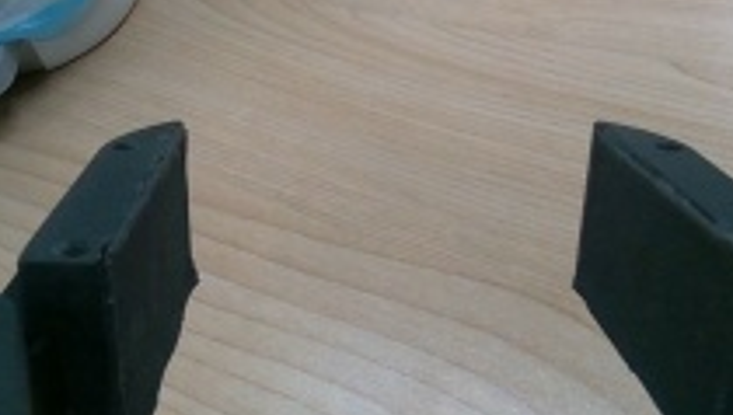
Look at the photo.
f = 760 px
The camera sees the point at x=92, y=165 at a depth of 9.1 cm.
The camera sees the point at x=253, y=350 at a depth of 20.6 cm.
The point at x=671, y=388 lies at roughly 9.0 cm from the camera.
The point at x=336, y=61 appears at a camera distance of 27.5 cm.
The point at x=448, y=120 has a depth from the camera of 24.7 cm.
